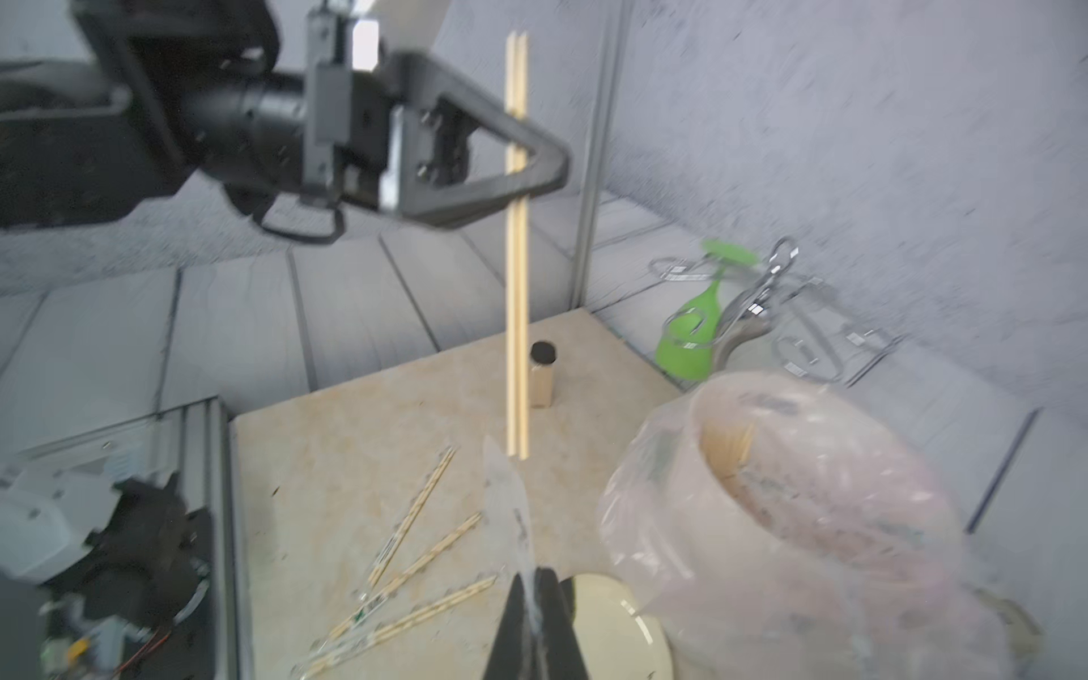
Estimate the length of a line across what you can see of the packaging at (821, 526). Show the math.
True size ≈ 25.7 cm
Edges: (599, 526), (959, 526)
Size in pixels = 959 - 599 = 360 px
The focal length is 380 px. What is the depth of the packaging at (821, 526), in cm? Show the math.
Depth = focal length · true size / size in pixels = 380 · 25.7 / 360 = 27.1 cm
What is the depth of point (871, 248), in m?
0.455
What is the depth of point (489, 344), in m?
0.749
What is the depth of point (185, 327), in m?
0.523
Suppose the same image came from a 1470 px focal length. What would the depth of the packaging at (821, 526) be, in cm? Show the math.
Depth = focal length · true size / size in pixels = 1470 · 25.7 / 360 = 104.9 cm
